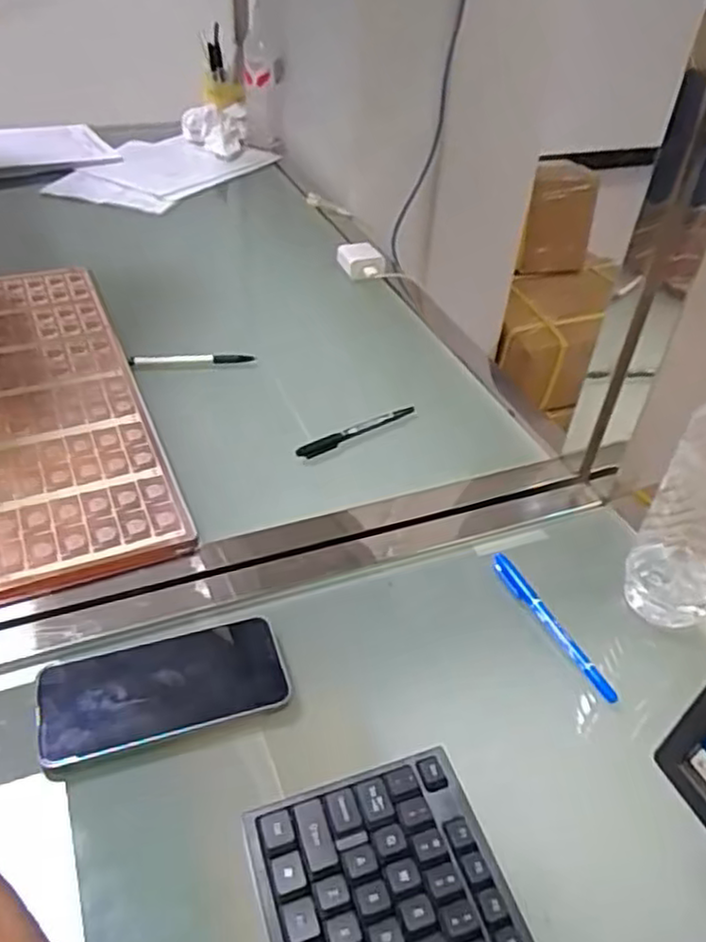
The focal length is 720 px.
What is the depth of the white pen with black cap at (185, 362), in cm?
78.3
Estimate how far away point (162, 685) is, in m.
0.472
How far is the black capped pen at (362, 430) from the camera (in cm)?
70.5
